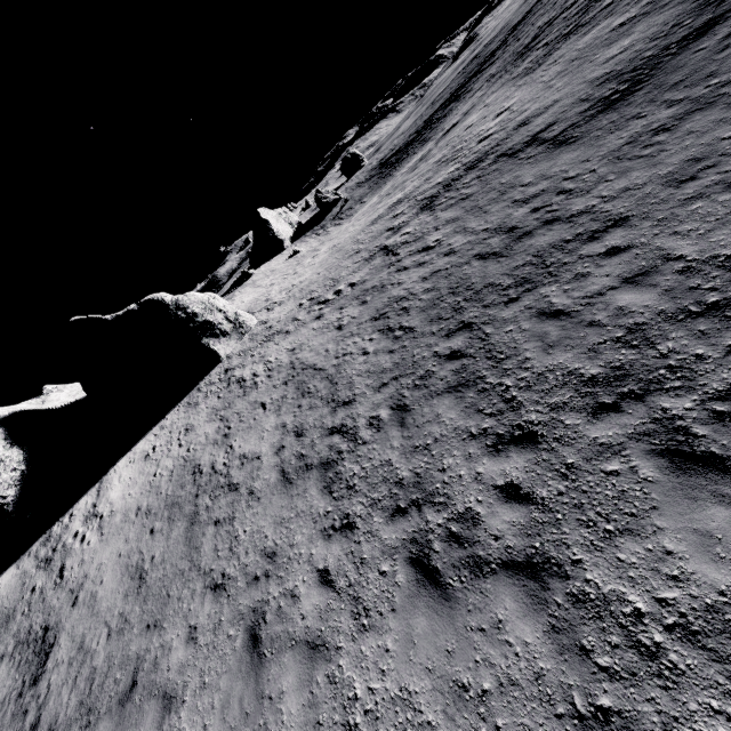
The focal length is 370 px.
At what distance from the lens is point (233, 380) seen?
19844 millimetres

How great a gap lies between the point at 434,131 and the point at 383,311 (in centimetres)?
4260

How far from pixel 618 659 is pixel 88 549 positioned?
18954 mm

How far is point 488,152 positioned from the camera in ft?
59.9

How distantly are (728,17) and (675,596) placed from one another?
52.3 ft

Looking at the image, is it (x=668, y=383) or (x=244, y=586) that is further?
(x=244, y=586)

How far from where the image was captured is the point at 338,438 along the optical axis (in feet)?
33.8

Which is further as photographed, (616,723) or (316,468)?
(316,468)

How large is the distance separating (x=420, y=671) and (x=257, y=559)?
522cm

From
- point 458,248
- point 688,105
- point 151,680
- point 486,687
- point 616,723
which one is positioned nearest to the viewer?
point 616,723

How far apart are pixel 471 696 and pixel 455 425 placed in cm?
433

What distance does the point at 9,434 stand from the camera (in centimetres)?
1945

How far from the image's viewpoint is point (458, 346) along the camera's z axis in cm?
948

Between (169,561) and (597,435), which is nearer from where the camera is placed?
(597,435)

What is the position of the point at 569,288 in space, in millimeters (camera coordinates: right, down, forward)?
(4563, -1725, 8180)

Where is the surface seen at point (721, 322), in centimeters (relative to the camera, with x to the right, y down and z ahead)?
(537, -65, 552)

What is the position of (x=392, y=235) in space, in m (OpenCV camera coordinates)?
(1.47, -7.09, 19.98)

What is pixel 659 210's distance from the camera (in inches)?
307

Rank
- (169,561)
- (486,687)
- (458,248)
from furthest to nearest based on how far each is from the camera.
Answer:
(458,248)
(169,561)
(486,687)

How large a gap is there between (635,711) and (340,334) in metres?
13.1

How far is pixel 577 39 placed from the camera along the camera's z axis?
20.1m

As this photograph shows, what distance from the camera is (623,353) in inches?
248

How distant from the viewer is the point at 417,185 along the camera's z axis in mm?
25031
